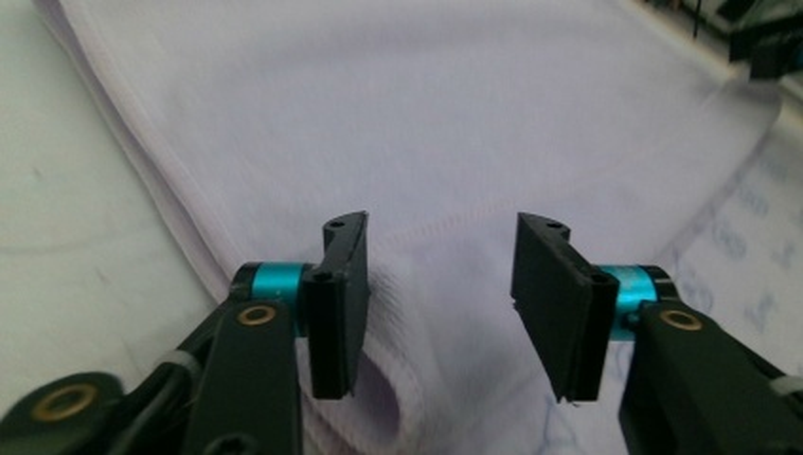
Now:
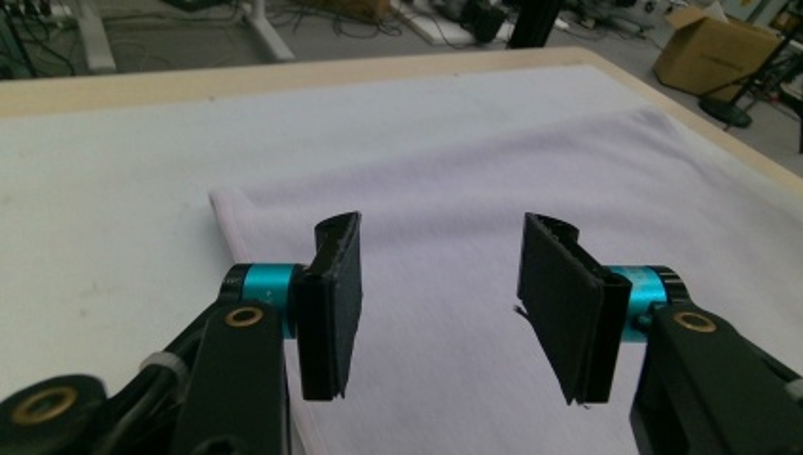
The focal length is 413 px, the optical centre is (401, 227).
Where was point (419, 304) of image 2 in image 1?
[296, 73]
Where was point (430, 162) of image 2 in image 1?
out of view
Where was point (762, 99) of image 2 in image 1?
[664, 6]
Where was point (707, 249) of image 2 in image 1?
[589, 62]
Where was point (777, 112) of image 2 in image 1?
[676, 20]
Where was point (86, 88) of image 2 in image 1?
out of view
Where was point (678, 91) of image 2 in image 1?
out of view
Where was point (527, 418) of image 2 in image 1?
[405, 165]
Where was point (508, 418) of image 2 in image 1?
[385, 164]
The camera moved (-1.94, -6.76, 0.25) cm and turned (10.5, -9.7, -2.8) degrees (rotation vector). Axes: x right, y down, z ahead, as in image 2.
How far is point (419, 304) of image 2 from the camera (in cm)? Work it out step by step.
Match in image 1: (296, 73)
Lens distortion: small
Without the rotation = (296, 73) rotated by (-10.5, 9.7, 2.8) degrees = (377, 155)
Shift in y = 155 - 304 = -149 px
Pixels from centre = 155 - 227 = -72 px
Depth = (focal length · move down - pixels from centre · move ahead) / shift = (413 · (-6.76) - (-72) · 0.25) / (-149) = (-2791.88 - (-18)) / (-149) = -2773.88 / (-149) = 18.6 cm
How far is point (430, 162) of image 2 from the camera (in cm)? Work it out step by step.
Match in image 1: out of view, so can't triangulate
Depth ≈ 26.1 cm
